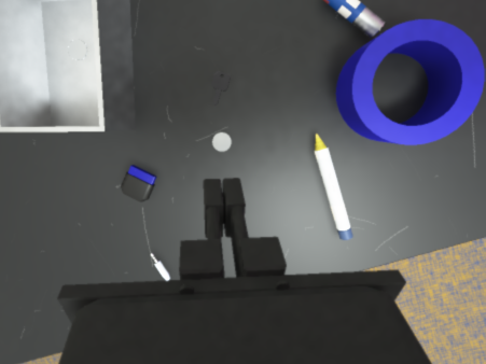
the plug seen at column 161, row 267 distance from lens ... 0.36 m
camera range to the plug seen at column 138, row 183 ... 0.34 m
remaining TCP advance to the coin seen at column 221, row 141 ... 0.17 m
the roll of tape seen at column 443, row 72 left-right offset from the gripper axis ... right 0.23 m
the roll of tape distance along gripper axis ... 0.15 m
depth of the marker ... 0.31 m
